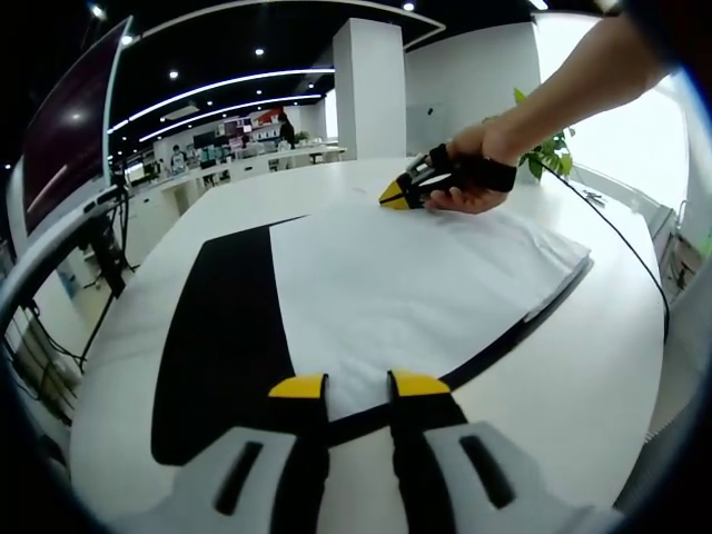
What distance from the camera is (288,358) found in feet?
0.445

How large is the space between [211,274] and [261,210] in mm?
218

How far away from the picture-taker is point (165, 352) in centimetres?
13.1

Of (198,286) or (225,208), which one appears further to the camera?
(225,208)

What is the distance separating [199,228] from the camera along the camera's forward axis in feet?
1.209

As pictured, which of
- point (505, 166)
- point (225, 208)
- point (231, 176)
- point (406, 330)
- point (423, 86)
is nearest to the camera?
point (406, 330)

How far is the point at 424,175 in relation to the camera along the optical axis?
27.6 cm

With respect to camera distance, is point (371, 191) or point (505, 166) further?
point (371, 191)

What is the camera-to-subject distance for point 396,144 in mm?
2729

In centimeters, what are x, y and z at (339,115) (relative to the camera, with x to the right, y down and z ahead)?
(-24.7, -201.9, 264.0)

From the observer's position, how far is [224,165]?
211.1cm

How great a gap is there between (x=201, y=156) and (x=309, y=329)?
18.553ft

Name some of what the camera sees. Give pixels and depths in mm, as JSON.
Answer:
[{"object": "page", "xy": [401, 279], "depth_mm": 193}]

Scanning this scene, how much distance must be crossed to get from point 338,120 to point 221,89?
3904 mm

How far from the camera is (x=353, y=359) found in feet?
0.432

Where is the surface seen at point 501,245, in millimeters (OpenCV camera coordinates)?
(158, -24, 225)

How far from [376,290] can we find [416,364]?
0.073 m

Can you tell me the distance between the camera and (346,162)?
3.036 feet
